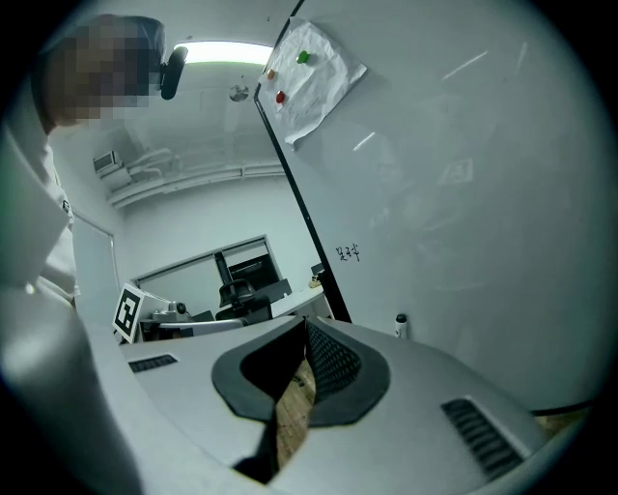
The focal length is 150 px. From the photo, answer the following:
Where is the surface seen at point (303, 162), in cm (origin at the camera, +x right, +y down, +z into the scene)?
(-0.9, -15.9, 26.2)

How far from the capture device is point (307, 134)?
22.9 cm

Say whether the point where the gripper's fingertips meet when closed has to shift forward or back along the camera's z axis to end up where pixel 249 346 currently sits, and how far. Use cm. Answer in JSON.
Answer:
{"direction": "back", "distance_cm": 4.8}

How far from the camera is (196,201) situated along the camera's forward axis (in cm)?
189.8

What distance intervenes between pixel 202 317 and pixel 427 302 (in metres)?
2.157

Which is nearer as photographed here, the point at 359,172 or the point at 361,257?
the point at 359,172

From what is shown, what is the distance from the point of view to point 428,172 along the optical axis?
115mm

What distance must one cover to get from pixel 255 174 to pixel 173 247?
1.706m

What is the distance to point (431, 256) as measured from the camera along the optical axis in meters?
0.137

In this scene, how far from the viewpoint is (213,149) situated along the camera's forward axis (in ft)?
6.409

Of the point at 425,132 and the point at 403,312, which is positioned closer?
the point at 425,132

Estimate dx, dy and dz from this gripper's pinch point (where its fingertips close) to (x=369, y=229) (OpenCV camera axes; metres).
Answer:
(0.093, -0.075, 0.090)

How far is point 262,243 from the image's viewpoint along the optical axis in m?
2.365

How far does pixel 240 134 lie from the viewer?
6.630 feet

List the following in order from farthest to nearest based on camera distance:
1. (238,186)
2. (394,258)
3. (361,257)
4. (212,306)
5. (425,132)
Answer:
(238,186)
(212,306)
(361,257)
(394,258)
(425,132)

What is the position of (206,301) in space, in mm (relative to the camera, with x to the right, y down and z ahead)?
(-1460, 801, 1761)

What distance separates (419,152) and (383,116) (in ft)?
0.202

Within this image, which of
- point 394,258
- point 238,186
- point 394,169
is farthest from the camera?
point 238,186

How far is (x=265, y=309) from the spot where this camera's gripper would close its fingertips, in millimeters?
1325

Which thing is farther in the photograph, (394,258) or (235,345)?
(394,258)

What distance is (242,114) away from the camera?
5.595 ft

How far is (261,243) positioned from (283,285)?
2.624ft

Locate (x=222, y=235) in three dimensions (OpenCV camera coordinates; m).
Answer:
(-1.291, -0.145, 2.009)

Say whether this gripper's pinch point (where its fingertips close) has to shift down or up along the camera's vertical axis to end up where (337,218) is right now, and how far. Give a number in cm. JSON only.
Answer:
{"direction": "up", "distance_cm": 9.7}

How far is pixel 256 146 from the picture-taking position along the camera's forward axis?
238.3 centimetres

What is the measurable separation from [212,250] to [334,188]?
221.3cm

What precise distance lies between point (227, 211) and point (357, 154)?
239.0 cm
